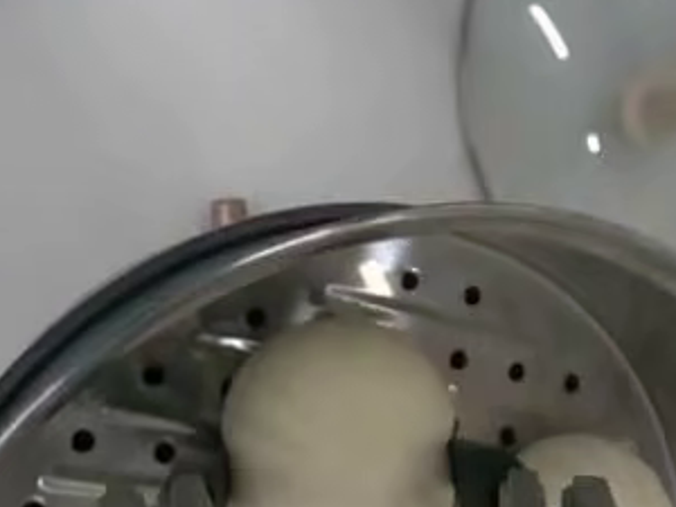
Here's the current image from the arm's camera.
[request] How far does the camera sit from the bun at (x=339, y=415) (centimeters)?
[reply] 22.4 centimeters.
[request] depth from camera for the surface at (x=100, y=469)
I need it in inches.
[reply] 8.9 inches.
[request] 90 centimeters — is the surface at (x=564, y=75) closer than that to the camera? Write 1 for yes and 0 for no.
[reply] 1
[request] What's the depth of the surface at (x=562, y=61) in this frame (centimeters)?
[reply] 43.9 centimeters.
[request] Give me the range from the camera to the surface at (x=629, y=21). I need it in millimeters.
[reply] 455 millimeters.
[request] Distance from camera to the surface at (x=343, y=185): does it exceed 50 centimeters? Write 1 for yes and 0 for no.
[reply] 0
